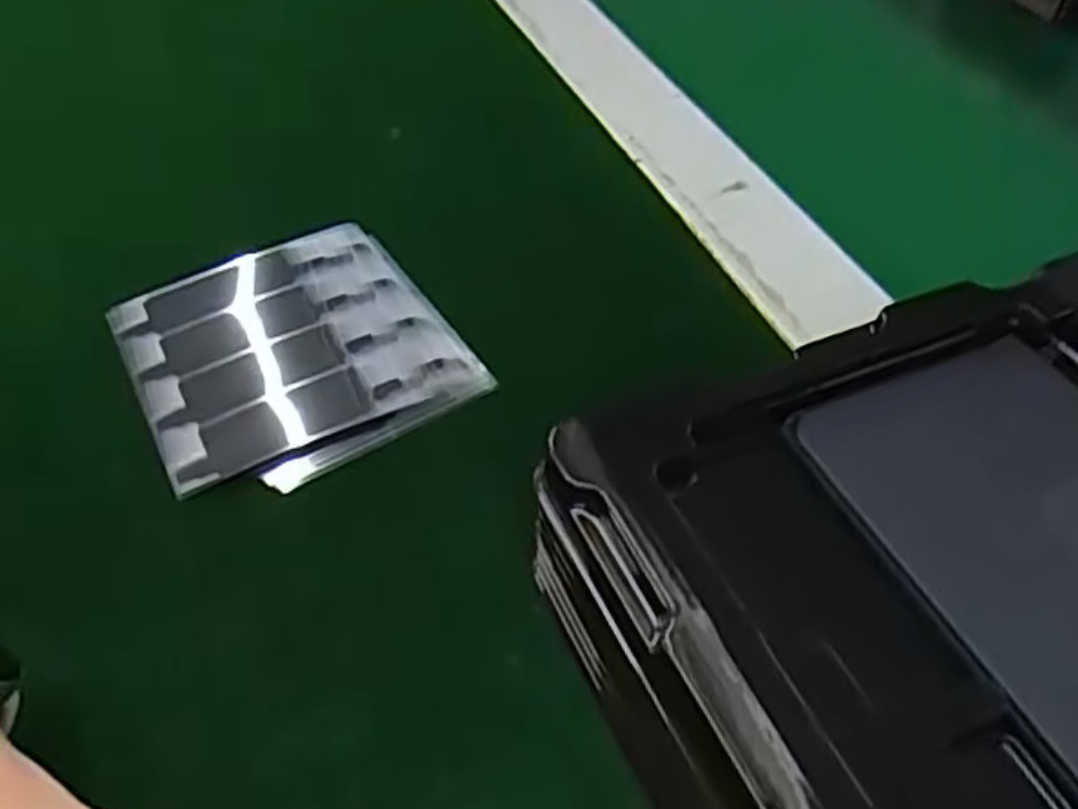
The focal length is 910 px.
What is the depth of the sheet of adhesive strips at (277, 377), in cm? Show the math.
Edge pixels: (168, 483), (481, 360)
True size ≈ 10.7 cm
Size in the image = √((481 - 168)² + (483 - 360)²) = 336 px
Distance = focal length · true size / size in the image = 910 · 10.7 / 336 = 29.0 cm
